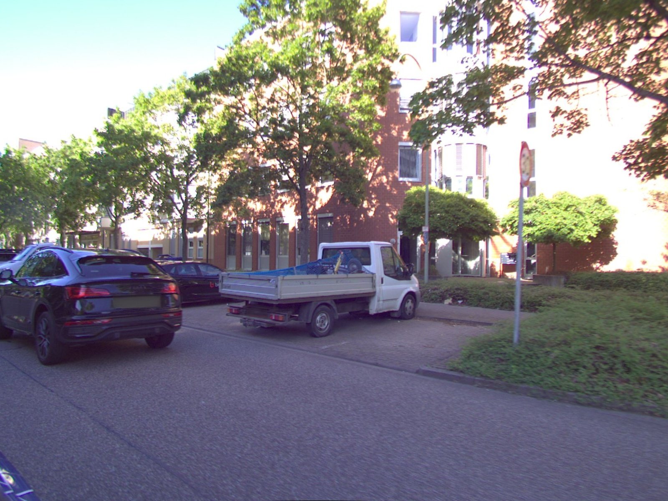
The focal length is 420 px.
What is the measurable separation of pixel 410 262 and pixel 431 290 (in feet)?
11.8

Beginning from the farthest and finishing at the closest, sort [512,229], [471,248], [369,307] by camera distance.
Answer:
[471,248]
[512,229]
[369,307]

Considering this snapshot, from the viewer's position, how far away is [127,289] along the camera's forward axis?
5128 mm

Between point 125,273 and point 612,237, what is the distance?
20.9 m

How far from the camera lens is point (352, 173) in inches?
615

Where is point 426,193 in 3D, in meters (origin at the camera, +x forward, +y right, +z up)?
(17.38, 3.84, 2.31)

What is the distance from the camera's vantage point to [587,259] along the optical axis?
20.0m

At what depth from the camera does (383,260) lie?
9709mm

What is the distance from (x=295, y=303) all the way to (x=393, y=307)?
281 cm

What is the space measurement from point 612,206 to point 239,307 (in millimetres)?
16246

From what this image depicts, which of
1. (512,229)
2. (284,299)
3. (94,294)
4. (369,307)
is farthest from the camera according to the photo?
(512,229)

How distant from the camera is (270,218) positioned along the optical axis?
2642 cm

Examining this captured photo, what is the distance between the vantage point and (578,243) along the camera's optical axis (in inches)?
695

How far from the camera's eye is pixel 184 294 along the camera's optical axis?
219 inches

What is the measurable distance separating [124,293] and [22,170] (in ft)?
115

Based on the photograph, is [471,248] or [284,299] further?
[471,248]

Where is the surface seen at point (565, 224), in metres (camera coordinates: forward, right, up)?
(16.90, 9.20, 1.00)

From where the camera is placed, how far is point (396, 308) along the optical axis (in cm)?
1010

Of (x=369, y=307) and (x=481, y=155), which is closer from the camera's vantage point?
(x=369, y=307)

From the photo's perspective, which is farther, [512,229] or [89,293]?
[512,229]

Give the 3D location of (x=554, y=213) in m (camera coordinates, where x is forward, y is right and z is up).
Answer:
(17.07, 8.89, 1.47)

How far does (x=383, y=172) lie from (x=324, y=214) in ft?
13.4

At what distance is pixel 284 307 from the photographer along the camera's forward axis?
26.4ft
